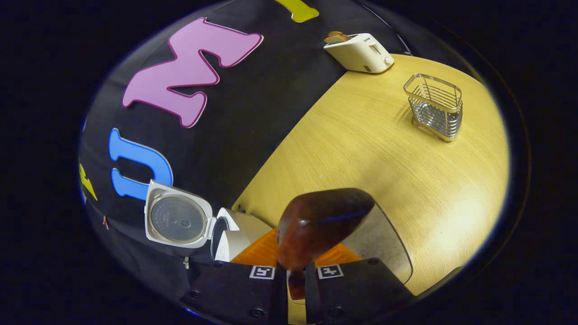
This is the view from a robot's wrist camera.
Operator: Say which is more distant from the camera: point (214, 169) or point (389, 101).
Robot: point (214, 169)
Operator: Looking at this photo, would you say point (321, 170) is nearer to the camera than point (362, 194)?
Robot: no
Operator: What's the camera depth reading for point (381, 174)?
Robot: roughly 25.4 cm
